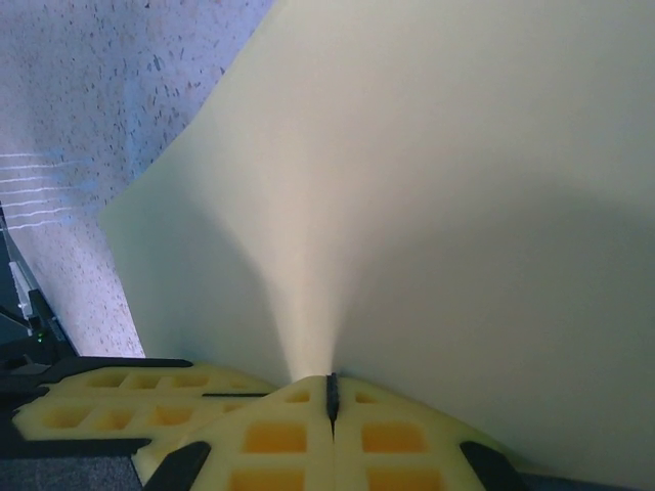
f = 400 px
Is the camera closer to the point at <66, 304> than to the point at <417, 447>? no
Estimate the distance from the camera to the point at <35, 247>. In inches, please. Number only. 15.9
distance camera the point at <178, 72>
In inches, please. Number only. 4.5
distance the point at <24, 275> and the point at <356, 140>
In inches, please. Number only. 24.4
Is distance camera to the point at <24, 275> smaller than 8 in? no
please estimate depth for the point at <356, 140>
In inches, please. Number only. 2.9
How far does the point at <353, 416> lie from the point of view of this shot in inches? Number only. 2.8
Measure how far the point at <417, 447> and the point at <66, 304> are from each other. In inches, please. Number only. 14.7
